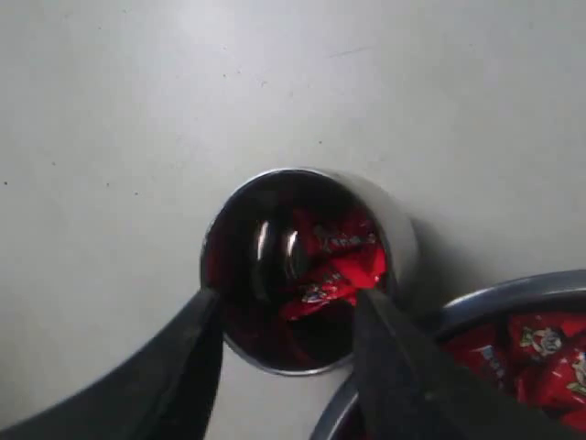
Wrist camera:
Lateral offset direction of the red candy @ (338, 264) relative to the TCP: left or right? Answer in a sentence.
It's right for the red candy @ (338, 264).
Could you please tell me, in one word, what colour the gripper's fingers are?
Black
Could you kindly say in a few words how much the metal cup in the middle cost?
Sorry, the photo can't show that
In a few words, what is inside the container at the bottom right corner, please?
Red wrapped candies
